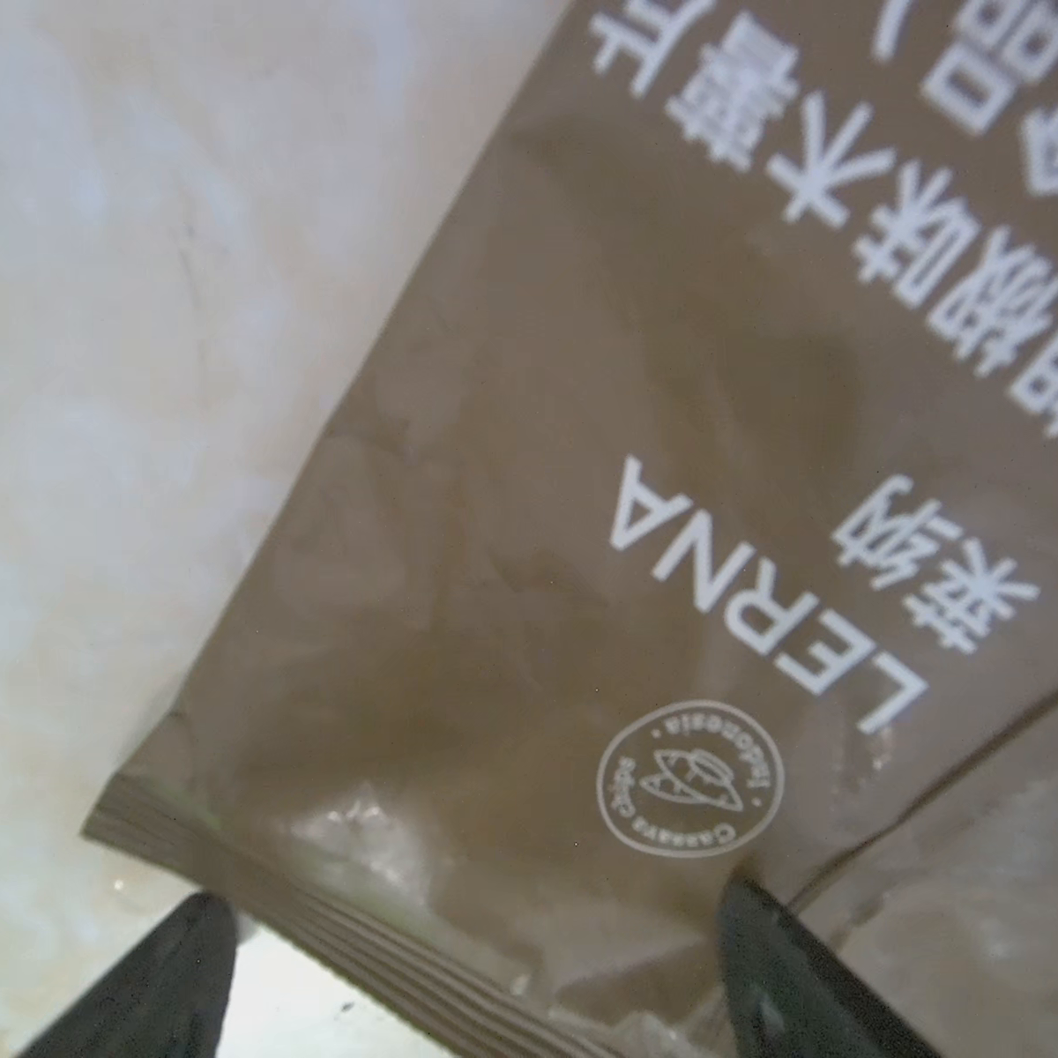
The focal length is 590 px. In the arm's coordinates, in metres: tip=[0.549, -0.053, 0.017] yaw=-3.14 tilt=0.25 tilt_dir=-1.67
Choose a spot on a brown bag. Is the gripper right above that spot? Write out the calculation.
Brown bag: pixel (844, 380)
Where the gripper would land: (480, 902)
Error right in the image ≈ 0.043 m
Error up in the image ≈ 0.075 m
Image right, in the arm's axes = (cos(yaw), sin(yaw)) = (cos(-3.14), sin(-3.14)) = (-1.000, -0.002)
Image up, in the arm's axes = (-sin(yaw), cos(yaw)) = (0.002, -1.000)
Move = error right × image right + error up × image up = 0.043 × (-1.000, -0.002) + 0.075 × (0.002, -1.000) = (-0.043, -0.075) m
Target = tip + move = (0.549, -0.053) + (-0.043, -0.075) = (0.506, -0.128) m
Length of the move = √((-0.043)² + (-0.075)²) = 0.086 m
Lined up (within 0.02 m)? 0.086 ≥ 0.02, so no
